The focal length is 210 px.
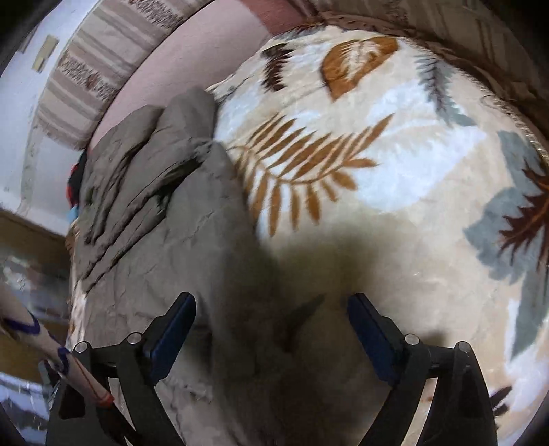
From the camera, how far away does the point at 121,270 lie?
25.0cm

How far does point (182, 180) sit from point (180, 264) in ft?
0.352

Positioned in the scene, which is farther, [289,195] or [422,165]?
[289,195]

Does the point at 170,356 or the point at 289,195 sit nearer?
the point at 170,356

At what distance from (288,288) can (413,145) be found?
0.137 m

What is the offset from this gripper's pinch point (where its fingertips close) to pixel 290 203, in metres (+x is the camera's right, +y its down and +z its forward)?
(0.014, -0.063, 0.034)

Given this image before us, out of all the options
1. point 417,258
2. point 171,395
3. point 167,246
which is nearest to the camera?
point 417,258

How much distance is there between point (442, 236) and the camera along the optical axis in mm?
92

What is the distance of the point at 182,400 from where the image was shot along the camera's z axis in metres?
0.111

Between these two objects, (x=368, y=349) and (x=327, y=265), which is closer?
(x=368, y=349)

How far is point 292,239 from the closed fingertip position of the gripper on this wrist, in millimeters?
43

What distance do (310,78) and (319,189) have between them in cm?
16.9

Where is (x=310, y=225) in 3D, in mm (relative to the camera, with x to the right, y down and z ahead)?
(27, -8, 145)

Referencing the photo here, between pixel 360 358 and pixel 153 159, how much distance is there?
26.8cm

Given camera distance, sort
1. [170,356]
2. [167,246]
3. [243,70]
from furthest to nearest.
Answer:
[243,70], [167,246], [170,356]

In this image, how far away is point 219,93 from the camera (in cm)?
33.5

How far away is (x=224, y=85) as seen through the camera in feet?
1.137

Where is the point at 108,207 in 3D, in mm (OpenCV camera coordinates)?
(-240, -44, 243)

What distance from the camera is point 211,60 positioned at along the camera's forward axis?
0.354m

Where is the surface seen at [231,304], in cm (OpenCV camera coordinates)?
(-2.1, 3.6, 10.9)

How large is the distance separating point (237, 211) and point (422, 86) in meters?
0.207

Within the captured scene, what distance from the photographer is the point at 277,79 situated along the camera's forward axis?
0.779 feet

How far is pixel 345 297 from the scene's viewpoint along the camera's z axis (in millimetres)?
112

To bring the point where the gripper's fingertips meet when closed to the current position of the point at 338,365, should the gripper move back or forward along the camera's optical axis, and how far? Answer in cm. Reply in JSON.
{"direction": "back", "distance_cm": 3.1}

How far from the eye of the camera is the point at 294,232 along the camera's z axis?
0.495 ft

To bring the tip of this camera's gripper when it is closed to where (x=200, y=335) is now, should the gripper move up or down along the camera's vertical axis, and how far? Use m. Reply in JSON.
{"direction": "down", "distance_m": 0.029}

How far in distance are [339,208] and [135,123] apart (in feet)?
1.033
